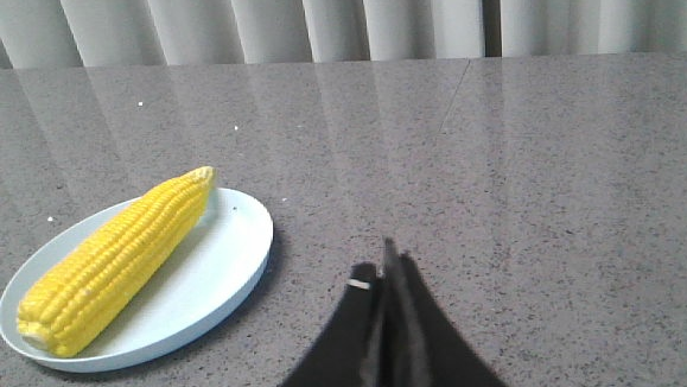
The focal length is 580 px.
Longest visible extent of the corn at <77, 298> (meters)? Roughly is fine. It's 0.18 meters long.
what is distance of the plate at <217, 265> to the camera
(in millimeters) The camera is 426 millimeters from the plate at <217, 265>.
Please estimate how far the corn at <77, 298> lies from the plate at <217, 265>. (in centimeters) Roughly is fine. That's roughly 9 centimeters.
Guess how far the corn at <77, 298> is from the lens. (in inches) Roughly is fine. Approximately 14 inches.
